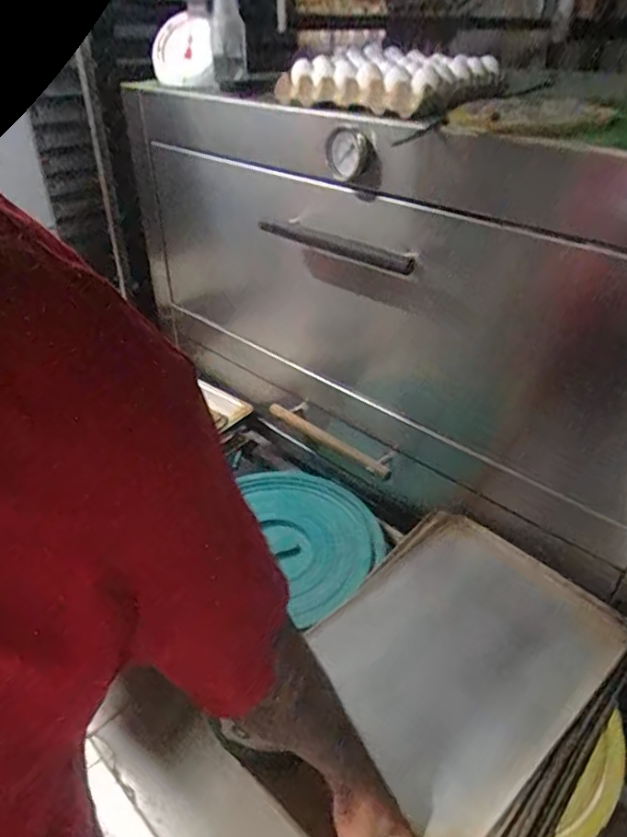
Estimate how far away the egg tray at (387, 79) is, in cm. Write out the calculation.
Edges: (282, 74), (490, 90)
Actual size ≈ 35.4 cm
Apparent size = √((490 - 282)² + (90 - 74)²) = 209 px
Focal length ≈ 560 px
Distance = focal length · actual size / apparent size = 560 · 35.4 / 209 = 94.9 cm
